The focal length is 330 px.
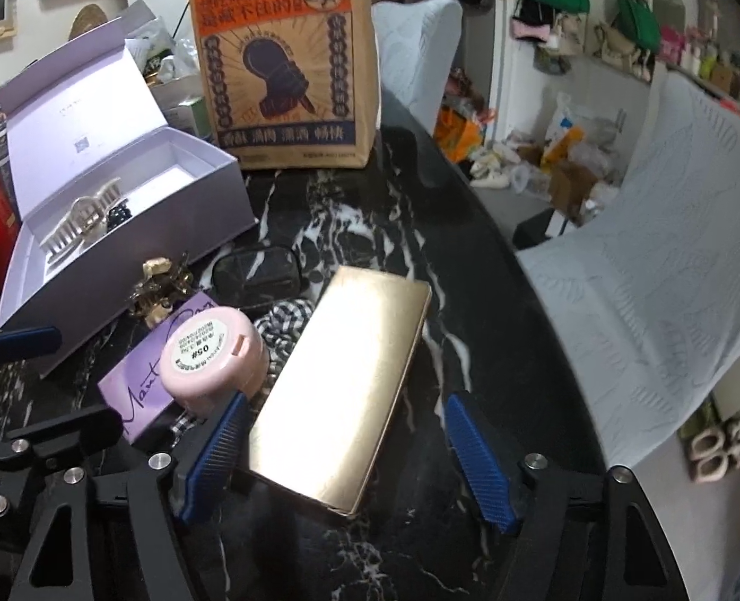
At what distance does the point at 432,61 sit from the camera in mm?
436

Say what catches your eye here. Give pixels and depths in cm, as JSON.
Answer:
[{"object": "open lilac cardboard box", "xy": [142, 241], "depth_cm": 17.9}, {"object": "black-and-white checked fabric scrunchie", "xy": [283, 326], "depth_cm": 14.6}, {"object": "black white-veined marble tabletop", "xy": [408, 220], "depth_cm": 24.0}]

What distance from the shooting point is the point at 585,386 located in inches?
16.52

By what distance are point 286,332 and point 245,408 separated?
0.05 m

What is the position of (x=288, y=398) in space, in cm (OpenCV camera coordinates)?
(-2.9, 3.5, 11.1)

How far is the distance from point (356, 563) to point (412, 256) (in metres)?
0.18

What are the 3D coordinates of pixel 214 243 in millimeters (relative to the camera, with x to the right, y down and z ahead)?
(-117, -44, 224)

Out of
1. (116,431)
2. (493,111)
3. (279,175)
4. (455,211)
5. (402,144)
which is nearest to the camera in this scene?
(116,431)

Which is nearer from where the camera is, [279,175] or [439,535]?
[439,535]

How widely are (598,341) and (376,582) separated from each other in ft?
1.77

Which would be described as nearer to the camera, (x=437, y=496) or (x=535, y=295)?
(x=437, y=496)

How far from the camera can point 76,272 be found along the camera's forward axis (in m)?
0.15

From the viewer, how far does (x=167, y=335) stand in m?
0.16

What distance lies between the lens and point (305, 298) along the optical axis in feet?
0.63

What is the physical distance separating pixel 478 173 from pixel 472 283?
1682 millimetres

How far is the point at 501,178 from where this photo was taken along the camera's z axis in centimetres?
161.6

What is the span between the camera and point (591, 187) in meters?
1.23

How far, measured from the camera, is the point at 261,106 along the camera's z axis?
25.0cm
